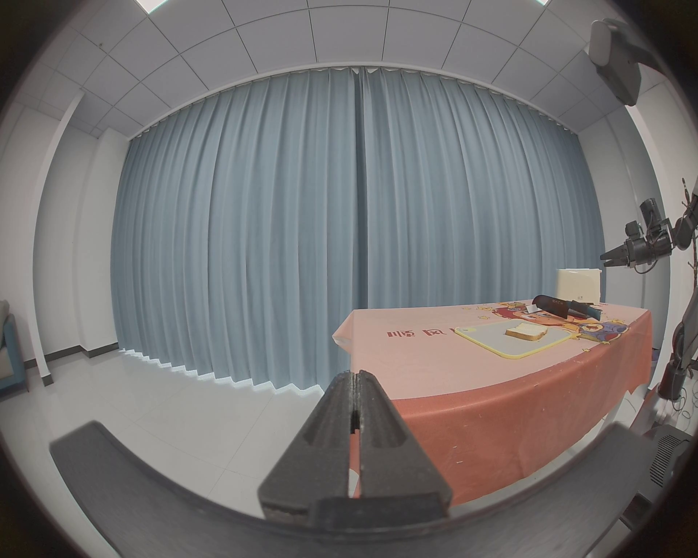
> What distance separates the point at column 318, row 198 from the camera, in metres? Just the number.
1.227
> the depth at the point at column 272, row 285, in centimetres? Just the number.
128.1
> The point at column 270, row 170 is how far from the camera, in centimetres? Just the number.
122.1
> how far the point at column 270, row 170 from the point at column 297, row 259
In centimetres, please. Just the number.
71.1
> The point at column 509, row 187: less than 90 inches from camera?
Yep
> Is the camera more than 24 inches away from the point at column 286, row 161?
Yep
